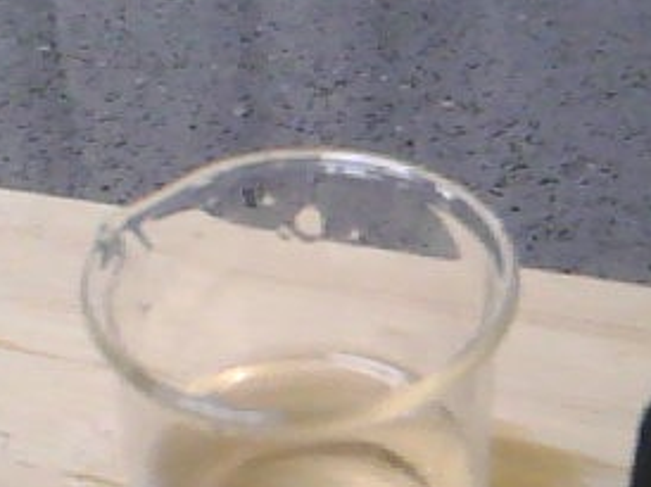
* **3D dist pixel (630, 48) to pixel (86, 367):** 8.3 inches.
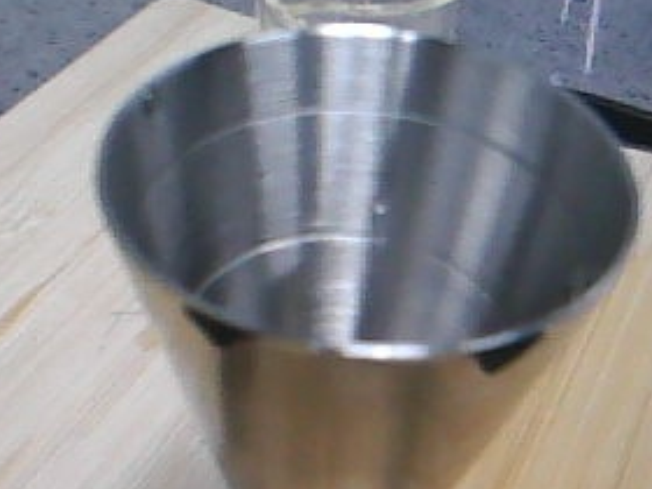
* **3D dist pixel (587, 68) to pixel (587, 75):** 0.2 inches.
